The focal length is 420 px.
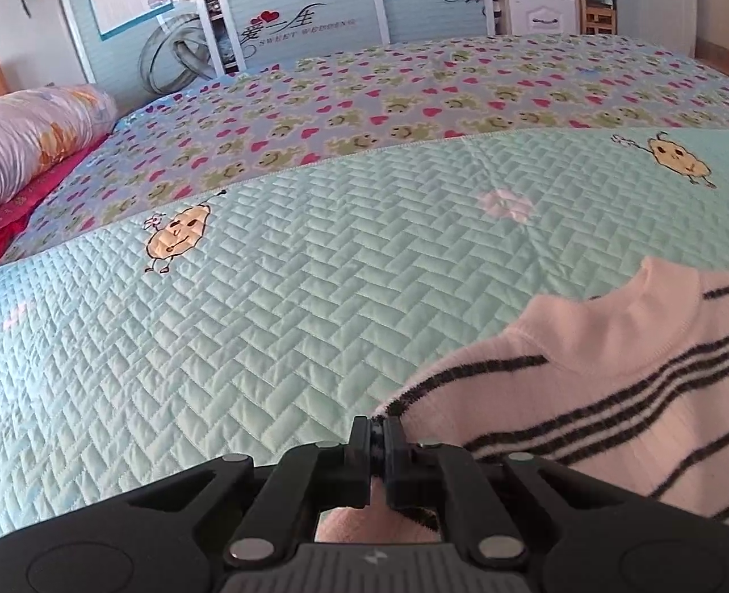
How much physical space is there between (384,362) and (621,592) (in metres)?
0.213

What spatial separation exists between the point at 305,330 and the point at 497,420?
0.152 metres

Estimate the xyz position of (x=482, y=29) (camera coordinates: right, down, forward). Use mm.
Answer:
(551, -1298, 1685)

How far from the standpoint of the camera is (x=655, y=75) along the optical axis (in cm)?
61.7

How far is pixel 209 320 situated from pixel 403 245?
16.4 cm

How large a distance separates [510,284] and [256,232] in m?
0.242

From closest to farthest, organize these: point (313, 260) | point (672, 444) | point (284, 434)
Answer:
1. point (672, 444)
2. point (284, 434)
3. point (313, 260)

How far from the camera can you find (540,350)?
0.190m

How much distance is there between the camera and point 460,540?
59 millimetres

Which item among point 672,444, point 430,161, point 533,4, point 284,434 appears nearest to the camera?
point 672,444

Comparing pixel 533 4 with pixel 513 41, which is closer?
pixel 513 41

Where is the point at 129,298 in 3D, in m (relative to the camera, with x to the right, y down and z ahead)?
(-0.227, 0.000, 0.362)

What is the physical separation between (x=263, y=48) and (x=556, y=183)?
184.4cm

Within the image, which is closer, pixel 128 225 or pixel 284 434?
pixel 284 434

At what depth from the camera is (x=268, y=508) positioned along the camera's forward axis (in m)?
0.067

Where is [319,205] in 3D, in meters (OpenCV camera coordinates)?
(-0.044, -0.089, 0.404)

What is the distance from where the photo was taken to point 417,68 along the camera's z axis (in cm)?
75.2

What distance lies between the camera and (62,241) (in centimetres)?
53.4

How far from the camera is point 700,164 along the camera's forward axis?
0.357m

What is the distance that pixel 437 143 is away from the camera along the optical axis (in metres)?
0.463

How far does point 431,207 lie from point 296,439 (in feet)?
0.759

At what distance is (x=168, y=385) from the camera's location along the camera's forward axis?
0.897ft

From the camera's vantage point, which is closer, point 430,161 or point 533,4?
point 430,161
